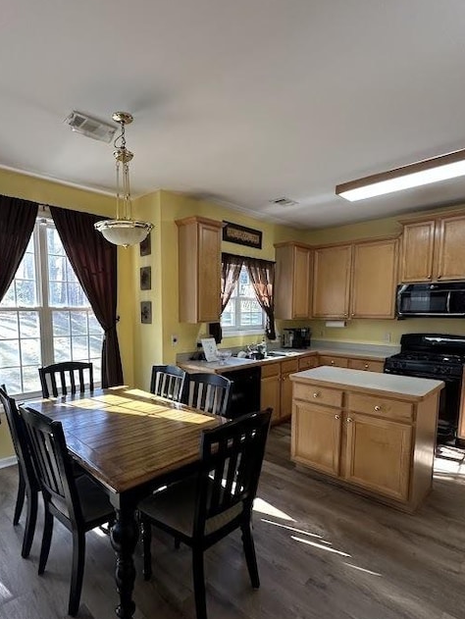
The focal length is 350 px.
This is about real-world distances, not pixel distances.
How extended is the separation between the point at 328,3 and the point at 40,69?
4.82 ft

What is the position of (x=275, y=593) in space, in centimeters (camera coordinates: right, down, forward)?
(23, 154, 177)

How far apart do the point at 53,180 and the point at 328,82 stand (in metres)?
2.67

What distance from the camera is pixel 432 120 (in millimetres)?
2630

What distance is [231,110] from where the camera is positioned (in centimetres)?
245

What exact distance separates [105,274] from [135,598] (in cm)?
301

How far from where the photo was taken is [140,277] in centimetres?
406

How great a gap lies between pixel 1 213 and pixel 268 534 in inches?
134

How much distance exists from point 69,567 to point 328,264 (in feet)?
15.5

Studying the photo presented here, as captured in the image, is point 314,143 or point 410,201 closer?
point 314,143

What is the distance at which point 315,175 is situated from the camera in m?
3.63

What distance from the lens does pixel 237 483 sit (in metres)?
1.73

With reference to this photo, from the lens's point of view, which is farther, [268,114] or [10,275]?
[10,275]

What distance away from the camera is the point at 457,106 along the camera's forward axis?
8.08 feet

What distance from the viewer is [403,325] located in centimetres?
492

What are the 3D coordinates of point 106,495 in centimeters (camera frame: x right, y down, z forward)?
(-70, 104, 183)

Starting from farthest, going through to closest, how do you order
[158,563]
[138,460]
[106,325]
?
[106,325]
[158,563]
[138,460]

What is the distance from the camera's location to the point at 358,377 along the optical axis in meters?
3.06

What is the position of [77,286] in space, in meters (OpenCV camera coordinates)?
(-1.69, -0.22, 3.76)

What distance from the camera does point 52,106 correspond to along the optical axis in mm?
2323

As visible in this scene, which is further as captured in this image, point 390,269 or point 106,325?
point 390,269

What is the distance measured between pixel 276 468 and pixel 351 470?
0.72 m

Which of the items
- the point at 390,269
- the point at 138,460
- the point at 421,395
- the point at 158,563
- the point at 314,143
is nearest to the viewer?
the point at 138,460
